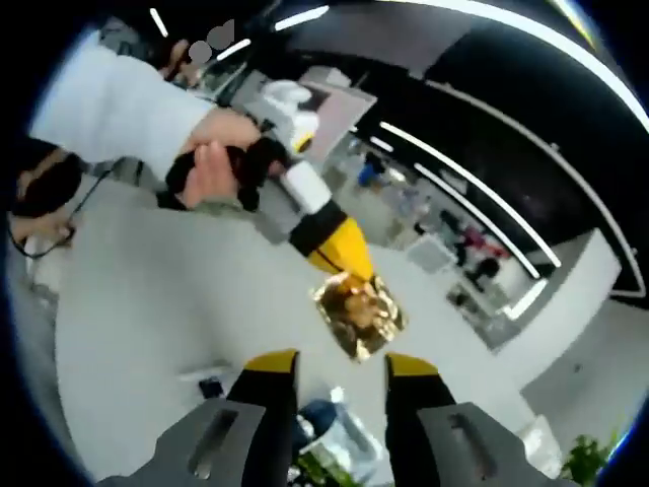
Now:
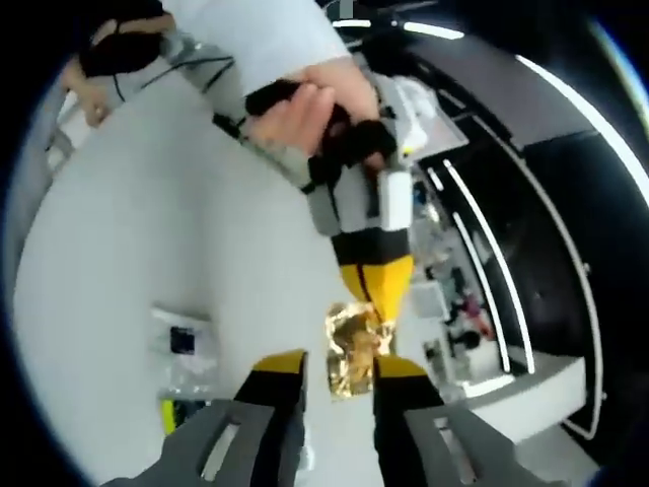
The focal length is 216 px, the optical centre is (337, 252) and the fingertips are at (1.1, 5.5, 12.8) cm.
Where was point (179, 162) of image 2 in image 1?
[147, 251]
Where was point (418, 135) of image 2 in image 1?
[305, 125]
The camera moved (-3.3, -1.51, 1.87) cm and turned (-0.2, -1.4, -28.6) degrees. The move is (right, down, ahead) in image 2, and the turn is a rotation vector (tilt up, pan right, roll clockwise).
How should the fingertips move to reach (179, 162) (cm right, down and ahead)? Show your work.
Match in image 1: (147, 251)
Lens distortion: too large to triangulate
Depth ≈ 17.5 cm
Right of the camera ≈ -17.5 cm
Down from the camera ≈ -10.0 cm
Offset = (right, down, depth) - fingertips = (-17.5, -10.0, 17.5) - (1.1, 5.5, 12.8) = (-18.6, -15.5, 4.7) cm
Would the fingertips close on that exact spot? no
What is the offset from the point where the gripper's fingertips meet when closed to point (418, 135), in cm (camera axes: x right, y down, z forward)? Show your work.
Match in image 1: (305, 125)
Lens distortion: too large to triangulate
Depth ≈ 13.8 cm
Right of the camera ≈ 6.1 cm
Down from the camera ≈ -8.9 cm
Offset = (right, down, depth) - fingertips = (6.1, -8.9, 13.8) - (1.1, 5.5, 12.8) = (5.0, -14.4, 1.0) cm
Would the fingertips close on that exact spot? no
